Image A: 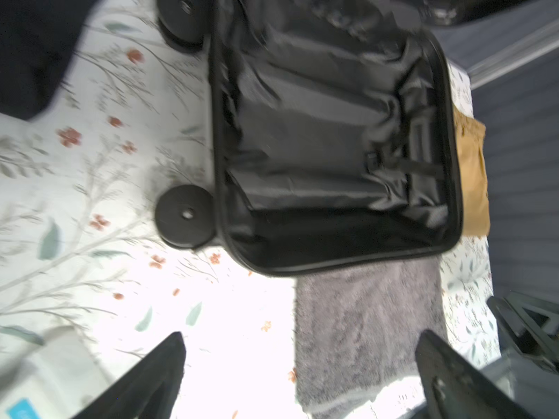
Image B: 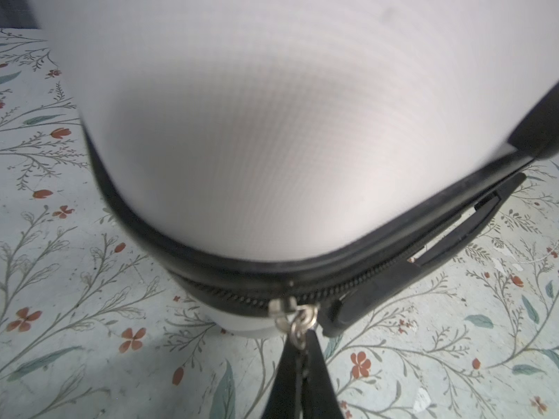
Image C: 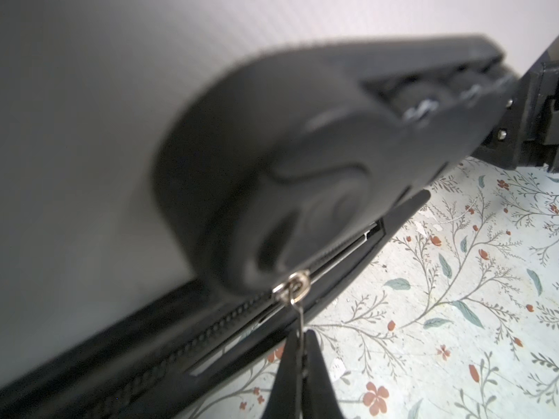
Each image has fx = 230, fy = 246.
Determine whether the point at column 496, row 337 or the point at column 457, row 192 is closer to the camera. The point at column 496, row 337
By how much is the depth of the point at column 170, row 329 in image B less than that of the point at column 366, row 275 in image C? 40 mm
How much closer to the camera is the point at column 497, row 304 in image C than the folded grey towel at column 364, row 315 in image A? 135 mm
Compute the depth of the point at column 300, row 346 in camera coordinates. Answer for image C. 82 mm
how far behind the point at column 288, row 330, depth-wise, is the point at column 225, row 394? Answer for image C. 43 mm
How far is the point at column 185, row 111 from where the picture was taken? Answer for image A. 287 mm
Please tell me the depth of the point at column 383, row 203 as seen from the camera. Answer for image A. 376 mm
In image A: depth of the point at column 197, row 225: 238 mm
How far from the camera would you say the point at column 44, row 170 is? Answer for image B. 220 mm
